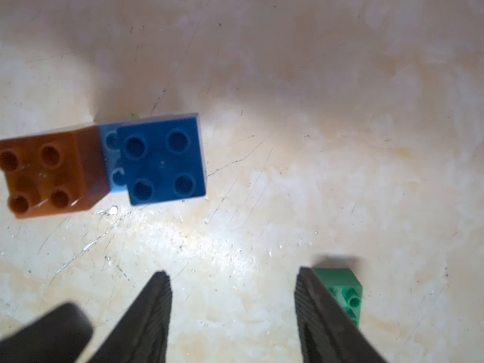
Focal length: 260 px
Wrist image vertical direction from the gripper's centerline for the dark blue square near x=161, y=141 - Up
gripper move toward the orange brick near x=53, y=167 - 6.9 cm left / 3.5 cm up / 2.3 cm forward
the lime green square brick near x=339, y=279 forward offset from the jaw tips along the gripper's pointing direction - 6.6 cm
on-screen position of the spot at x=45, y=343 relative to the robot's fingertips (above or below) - Below
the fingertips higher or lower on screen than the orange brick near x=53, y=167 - Lower
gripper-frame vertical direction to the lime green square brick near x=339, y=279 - Down
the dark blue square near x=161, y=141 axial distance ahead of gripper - 2.7 cm
